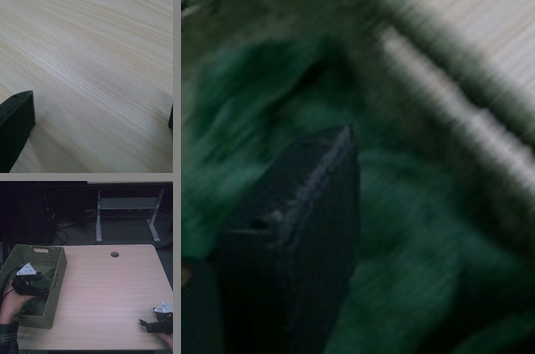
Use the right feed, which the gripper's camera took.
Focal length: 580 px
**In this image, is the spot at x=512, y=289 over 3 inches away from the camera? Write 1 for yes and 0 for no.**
1

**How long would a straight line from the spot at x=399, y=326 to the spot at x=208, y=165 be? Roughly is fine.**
~4 inches

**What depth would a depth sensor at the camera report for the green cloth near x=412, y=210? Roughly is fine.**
~8 inches

